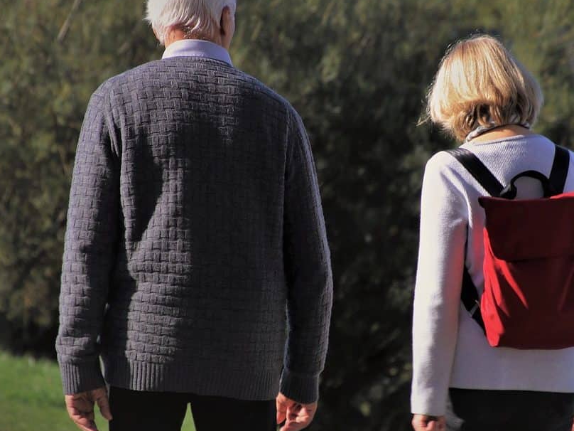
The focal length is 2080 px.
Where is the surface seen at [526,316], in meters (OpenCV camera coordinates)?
(0.58, 0.25, 5.07)

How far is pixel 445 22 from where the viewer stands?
929 inches

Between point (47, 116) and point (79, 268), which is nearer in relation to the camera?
point (79, 268)

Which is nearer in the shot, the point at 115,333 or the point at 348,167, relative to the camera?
the point at 115,333

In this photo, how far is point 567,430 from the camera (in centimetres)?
539

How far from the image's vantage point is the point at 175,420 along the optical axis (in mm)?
5000

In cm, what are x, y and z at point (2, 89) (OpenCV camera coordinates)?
(-255, -113, 1871)

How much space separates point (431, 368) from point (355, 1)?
58.7 ft

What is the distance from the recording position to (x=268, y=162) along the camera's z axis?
4990mm

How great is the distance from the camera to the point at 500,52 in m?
5.45

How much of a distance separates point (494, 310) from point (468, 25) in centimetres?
1920

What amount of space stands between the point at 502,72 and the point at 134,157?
1083 millimetres

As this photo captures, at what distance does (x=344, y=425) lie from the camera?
22.3 m

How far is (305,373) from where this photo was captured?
17.3 ft

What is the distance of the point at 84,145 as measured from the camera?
496 centimetres

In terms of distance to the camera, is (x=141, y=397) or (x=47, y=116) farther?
(x=47, y=116)

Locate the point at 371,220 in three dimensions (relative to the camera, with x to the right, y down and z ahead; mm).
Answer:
(865, 48, 21361)

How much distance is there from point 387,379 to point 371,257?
1.29 metres

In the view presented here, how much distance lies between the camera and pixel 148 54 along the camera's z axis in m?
20.5

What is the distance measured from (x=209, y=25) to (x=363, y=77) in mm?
16706
